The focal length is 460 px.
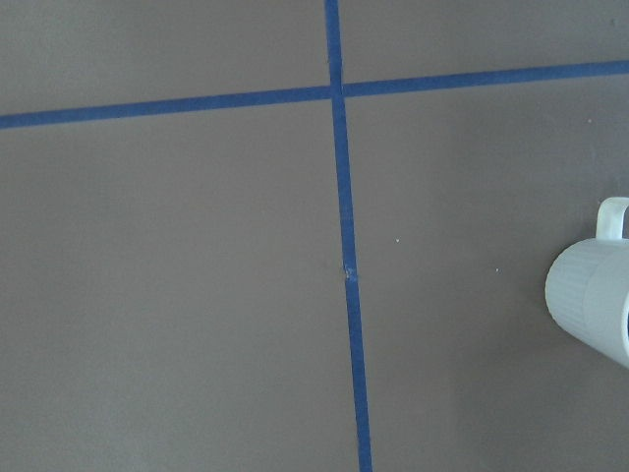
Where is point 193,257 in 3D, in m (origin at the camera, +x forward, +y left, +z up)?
(0.349, 0.093, -0.014)

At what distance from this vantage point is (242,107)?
13.48 inches

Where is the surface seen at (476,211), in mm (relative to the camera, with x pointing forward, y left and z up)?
(347, -122, 20)

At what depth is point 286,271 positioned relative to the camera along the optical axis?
35.0 centimetres

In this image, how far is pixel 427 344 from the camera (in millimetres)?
353

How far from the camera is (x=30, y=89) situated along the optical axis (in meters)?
0.343

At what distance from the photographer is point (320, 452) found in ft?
1.173

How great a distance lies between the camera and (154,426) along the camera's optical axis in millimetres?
357

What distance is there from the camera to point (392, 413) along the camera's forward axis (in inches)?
14.02

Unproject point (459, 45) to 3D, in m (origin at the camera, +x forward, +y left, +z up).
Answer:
(0.340, -0.107, 0.143)

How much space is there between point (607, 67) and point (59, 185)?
0.422 meters

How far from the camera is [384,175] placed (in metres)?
0.346

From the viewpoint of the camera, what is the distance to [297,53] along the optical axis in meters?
0.339

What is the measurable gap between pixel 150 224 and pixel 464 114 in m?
0.251

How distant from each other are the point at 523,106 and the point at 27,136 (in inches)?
14.74

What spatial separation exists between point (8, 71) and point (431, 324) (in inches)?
14.74

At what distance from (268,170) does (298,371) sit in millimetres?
156

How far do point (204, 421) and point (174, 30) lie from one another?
0.977ft
